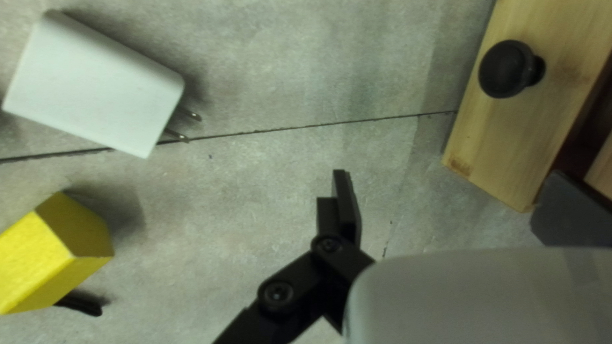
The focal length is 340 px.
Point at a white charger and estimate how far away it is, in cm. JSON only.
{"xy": [95, 83], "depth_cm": 13.0}
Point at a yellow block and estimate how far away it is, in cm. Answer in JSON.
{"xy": [38, 255], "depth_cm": 14.2}
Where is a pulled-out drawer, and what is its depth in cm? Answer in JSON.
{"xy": [491, 137], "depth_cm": 21.9}
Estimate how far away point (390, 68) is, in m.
0.211
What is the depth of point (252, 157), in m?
0.200
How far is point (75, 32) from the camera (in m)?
0.122
